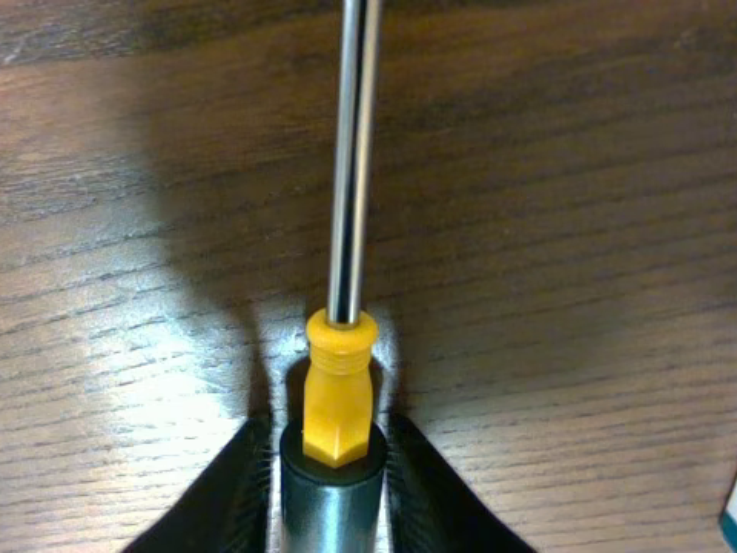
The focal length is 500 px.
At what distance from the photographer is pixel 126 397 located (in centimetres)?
8.6

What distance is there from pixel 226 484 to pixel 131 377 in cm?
2.9

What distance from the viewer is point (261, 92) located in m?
0.065

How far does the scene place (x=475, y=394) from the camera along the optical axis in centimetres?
9.0

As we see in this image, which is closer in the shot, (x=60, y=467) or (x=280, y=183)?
(x=280, y=183)

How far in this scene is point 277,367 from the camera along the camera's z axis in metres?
0.085

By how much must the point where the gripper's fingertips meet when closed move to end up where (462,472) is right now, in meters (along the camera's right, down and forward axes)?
(0.027, 0.003, 0.004)

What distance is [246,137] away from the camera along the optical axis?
0.067 metres

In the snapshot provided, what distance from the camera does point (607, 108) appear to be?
0.225ft

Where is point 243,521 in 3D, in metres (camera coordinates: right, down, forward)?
(-0.018, 0.035, 0.070)

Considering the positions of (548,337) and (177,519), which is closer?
(177,519)

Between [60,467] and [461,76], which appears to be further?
[60,467]

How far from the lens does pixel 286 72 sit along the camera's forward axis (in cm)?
6.4

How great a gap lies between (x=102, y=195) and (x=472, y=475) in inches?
3.26

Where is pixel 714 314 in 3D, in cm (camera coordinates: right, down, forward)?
(5.6, 0.6, 8.5)

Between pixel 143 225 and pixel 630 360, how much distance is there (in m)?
0.082

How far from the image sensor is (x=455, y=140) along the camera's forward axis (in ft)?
0.227

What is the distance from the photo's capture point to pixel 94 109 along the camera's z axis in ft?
0.210

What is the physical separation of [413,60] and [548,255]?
0.116 ft

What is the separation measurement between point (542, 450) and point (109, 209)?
0.087 metres

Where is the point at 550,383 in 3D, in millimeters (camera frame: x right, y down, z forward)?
(31, 19, 89)

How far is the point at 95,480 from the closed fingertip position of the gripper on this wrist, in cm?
4.7

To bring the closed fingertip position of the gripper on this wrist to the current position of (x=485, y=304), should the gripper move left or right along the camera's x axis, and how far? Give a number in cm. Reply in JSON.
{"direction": "right", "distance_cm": 2.7}

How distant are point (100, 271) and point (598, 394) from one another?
8.7 cm
